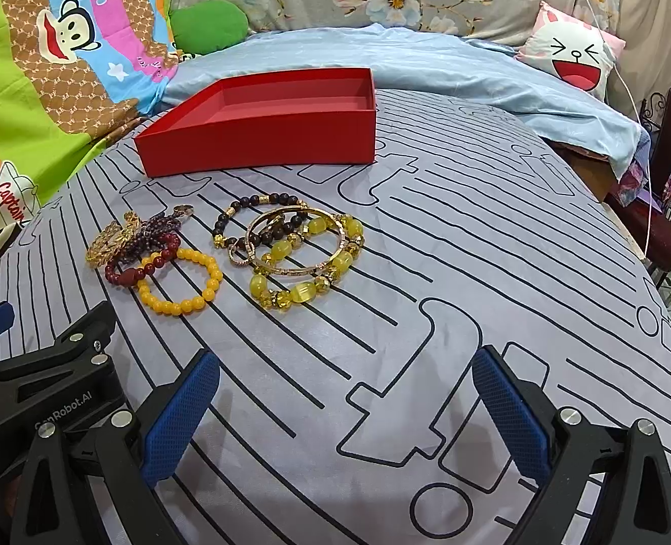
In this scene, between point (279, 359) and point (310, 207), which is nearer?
point (279, 359)

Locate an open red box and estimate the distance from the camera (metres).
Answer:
[264, 128], 0.244 metres

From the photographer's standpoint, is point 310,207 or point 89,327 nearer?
point 89,327

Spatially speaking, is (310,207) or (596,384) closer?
(596,384)

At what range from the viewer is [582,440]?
5.0 cm

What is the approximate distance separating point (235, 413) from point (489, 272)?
161 millimetres

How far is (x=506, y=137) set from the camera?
1.053 ft

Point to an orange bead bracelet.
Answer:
[180, 282]

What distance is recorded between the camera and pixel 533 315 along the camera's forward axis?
151 mm

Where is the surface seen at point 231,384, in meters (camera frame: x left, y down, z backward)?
(0.050, 0.053, -0.136)

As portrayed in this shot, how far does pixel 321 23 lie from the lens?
1.01 m

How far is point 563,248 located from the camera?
186mm

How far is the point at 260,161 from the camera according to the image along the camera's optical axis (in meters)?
0.27

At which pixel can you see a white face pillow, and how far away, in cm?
(573, 52), 64.8 cm

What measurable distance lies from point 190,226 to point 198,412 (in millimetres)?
166

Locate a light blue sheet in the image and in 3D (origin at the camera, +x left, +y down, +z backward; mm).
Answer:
(395, 52), at (-148, -555, -639)

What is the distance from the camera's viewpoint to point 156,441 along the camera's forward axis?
64 mm

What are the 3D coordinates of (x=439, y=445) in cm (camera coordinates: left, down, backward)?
(-4.3, 7.3, -11.2)

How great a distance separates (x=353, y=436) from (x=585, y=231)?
236 millimetres

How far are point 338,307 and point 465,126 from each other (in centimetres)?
31.4

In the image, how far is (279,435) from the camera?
0.12m
